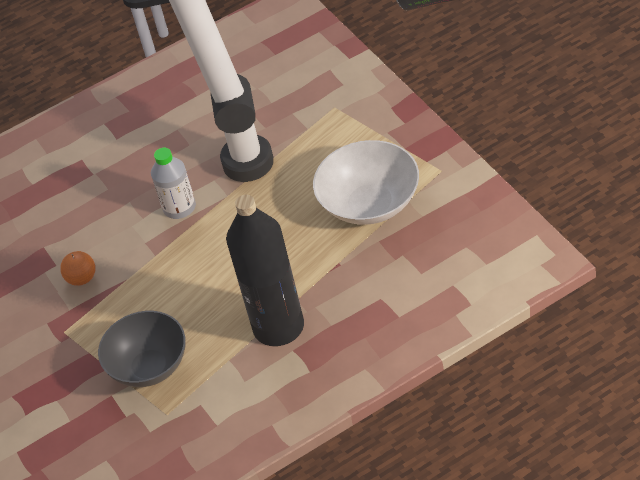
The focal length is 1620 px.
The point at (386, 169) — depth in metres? ~2.87 meters
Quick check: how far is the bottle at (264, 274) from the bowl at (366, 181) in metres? ~0.41 meters
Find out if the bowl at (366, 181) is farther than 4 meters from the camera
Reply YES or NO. NO
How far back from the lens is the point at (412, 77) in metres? ~4.26 meters
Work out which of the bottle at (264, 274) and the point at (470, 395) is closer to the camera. The bottle at (264, 274)
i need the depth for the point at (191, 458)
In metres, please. ~2.55 meters
